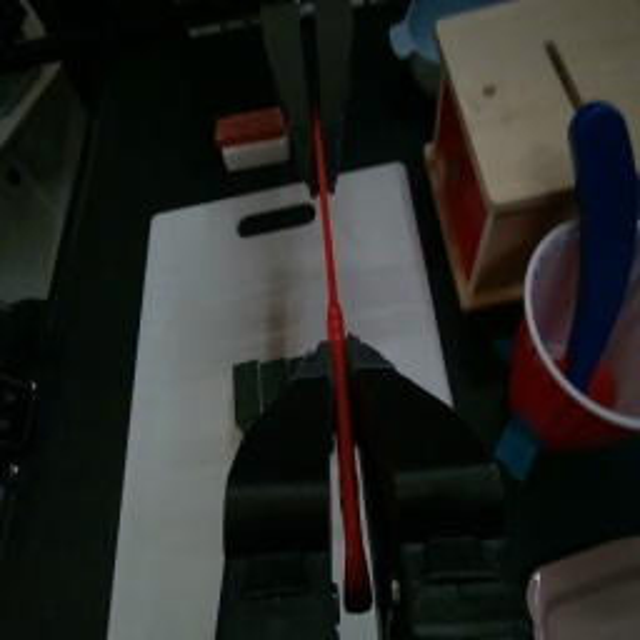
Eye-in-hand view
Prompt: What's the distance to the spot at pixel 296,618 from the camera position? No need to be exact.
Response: about 7 cm

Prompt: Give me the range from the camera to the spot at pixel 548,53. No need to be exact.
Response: about 28 cm

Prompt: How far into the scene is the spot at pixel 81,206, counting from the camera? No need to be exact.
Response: about 43 cm

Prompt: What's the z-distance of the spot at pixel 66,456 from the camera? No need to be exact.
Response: about 33 cm

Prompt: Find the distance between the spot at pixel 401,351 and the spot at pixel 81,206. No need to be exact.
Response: about 37 cm

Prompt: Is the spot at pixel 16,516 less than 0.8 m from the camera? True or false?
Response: true

